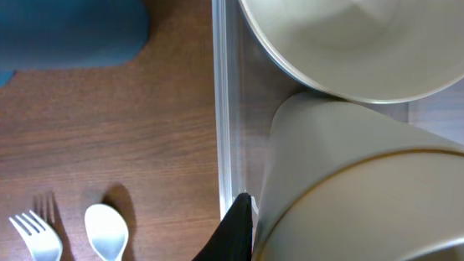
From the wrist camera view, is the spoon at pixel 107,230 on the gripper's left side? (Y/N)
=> Y
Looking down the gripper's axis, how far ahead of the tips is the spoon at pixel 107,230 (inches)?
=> 3.7 inches more.
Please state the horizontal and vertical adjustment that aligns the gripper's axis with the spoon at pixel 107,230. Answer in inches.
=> The gripper should go 5.5 inches left and 4.9 inches down.
